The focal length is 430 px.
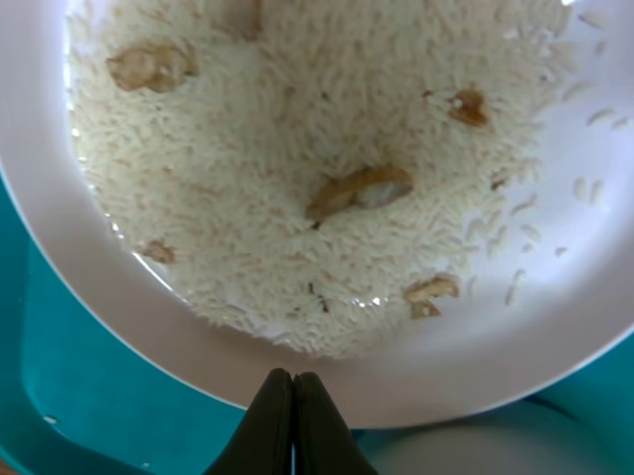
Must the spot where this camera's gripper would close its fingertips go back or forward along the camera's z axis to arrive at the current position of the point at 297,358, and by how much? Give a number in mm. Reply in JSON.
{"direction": "forward", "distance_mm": 54}

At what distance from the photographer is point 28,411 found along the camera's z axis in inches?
7.18

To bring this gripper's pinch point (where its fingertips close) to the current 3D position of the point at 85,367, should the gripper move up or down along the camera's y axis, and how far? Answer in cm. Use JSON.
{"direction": "down", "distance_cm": 2.0}

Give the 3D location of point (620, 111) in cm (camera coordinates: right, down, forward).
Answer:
(7.2, -3.0, 10.5)

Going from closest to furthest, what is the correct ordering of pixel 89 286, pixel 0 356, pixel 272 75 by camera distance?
pixel 272 75 → pixel 89 286 → pixel 0 356

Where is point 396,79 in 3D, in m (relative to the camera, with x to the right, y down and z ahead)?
(0.019, -0.039, 0.106)

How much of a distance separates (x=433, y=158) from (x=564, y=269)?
5.0cm

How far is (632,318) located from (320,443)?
0.093 m

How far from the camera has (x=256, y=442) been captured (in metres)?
0.062

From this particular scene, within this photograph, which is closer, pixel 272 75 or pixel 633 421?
pixel 272 75

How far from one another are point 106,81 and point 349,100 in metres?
0.069

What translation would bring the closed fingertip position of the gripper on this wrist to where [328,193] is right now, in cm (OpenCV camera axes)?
(0.9, -4.7, 2.6)

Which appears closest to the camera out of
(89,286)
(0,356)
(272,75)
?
(272,75)

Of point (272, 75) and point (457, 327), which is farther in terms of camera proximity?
point (457, 327)

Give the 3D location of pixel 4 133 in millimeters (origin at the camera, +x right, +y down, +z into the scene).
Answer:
(-89, -29, 116)

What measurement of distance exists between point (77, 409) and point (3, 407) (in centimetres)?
3.0

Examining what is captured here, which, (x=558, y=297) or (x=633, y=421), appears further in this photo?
(x=633, y=421)

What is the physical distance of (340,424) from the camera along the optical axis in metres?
0.068

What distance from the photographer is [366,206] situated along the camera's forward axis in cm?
12.2

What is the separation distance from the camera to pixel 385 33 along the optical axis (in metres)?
0.103

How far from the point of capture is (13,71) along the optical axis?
0.114 m

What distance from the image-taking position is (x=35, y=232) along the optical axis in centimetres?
12.3

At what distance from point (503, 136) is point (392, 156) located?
28 millimetres

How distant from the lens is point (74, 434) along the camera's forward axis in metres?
0.188

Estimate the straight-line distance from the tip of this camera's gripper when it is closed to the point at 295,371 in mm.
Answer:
53

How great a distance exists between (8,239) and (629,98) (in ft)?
0.621

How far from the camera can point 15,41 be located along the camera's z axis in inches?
4.35
